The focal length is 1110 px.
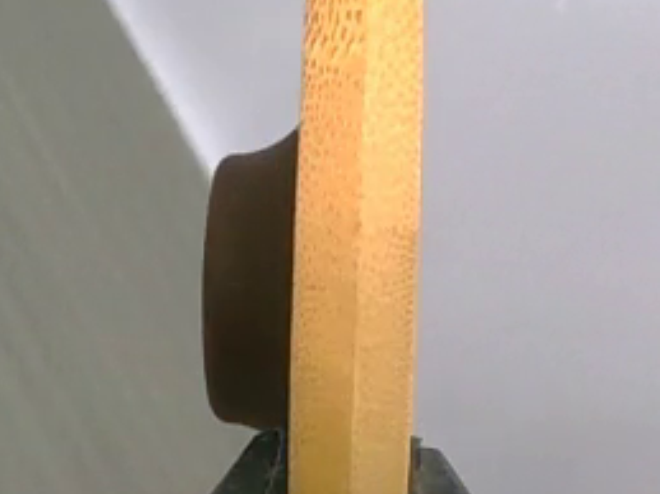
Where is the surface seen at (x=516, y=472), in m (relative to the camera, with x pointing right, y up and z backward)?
(0.106, -0.128, -0.615)

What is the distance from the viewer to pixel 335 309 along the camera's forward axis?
0.348 ft

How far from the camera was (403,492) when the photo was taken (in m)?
0.107

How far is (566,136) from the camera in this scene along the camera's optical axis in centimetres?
57.7

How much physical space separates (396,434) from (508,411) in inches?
20.51

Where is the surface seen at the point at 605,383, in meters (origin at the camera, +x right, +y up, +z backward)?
(0.148, -0.073, -0.581)

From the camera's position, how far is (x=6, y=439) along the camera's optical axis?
18.75 inches

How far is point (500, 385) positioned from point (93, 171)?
254mm

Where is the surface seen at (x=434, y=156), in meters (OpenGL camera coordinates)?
(0.059, 0.049, -0.619)

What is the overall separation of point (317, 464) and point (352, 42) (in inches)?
1.66

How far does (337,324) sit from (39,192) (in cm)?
49.0

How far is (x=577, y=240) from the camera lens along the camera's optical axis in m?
0.580

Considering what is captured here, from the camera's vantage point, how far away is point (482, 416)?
0.621 meters

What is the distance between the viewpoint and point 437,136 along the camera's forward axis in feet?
2.021

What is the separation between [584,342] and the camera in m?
0.584

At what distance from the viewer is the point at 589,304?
22.85 inches

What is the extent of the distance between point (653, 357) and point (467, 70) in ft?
0.600

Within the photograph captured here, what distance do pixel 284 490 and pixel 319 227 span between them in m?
0.030
